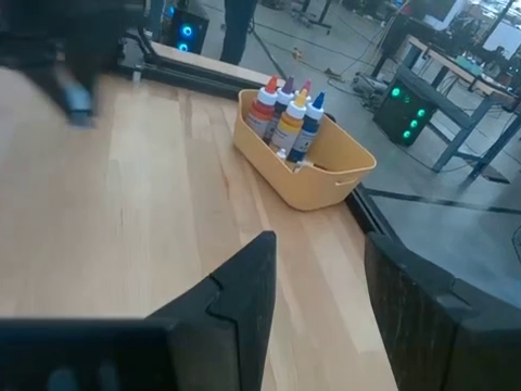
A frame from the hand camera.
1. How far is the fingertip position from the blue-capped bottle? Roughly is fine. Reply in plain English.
The straight-line distance between the gripper tips and the blue-capped bottle is 443 mm.
